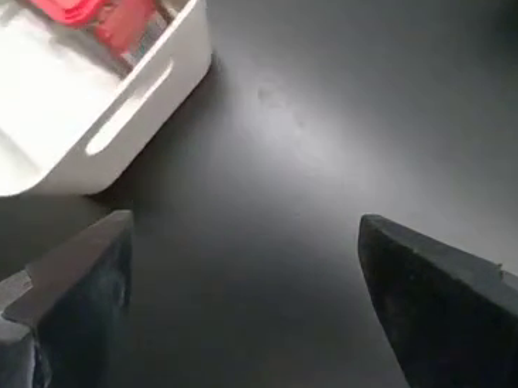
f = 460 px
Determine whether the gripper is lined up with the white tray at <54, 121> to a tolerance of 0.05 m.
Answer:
No
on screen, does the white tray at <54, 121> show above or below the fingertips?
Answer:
Above
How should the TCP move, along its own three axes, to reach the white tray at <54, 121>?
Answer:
Left: 0.104 m, down: 0.025 m, forward: 0.174 m
